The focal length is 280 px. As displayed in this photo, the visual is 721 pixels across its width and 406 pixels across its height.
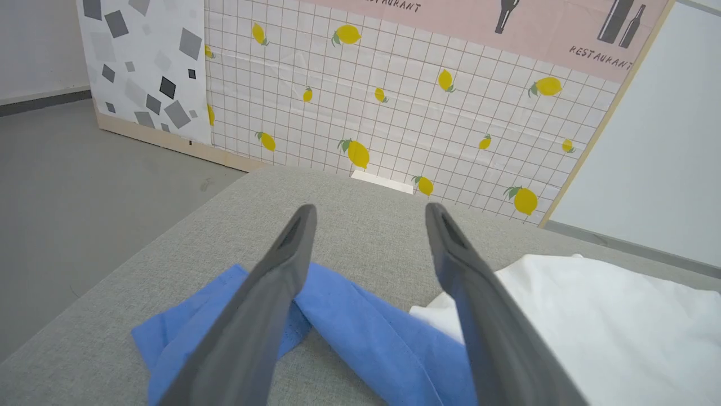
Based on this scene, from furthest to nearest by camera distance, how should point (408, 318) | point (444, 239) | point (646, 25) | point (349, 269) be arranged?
point (646, 25), point (349, 269), point (408, 318), point (444, 239)

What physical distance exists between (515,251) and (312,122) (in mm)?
767

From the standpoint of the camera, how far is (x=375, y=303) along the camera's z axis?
0.225 meters

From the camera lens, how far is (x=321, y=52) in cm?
84.7

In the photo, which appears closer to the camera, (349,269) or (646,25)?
(349,269)

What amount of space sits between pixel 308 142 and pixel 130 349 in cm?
86.2

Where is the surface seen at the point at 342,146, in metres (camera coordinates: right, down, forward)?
(-0.061, -0.165, 0.975)

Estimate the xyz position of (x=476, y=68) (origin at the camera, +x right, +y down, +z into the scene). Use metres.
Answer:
(0.334, -0.356, 0.786)

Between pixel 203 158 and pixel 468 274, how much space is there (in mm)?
1255

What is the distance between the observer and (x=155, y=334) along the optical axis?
0.621ft

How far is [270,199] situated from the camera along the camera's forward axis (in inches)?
15.11

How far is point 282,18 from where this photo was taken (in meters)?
0.822

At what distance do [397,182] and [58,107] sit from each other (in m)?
1.738

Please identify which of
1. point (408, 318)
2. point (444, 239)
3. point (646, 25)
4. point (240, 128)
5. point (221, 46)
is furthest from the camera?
point (240, 128)

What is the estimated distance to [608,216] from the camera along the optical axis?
3.534ft

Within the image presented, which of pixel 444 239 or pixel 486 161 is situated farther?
pixel 486 161

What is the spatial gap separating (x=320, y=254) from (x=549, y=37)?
841mm

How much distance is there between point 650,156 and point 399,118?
928mm

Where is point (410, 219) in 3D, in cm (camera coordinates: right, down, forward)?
(7.1, 3.6, 38.6)

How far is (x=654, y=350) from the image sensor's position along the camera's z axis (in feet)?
0.828

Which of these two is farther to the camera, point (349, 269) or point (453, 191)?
point (453, 191)

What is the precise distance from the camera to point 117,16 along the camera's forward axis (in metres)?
0.910

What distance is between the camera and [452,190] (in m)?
0.966
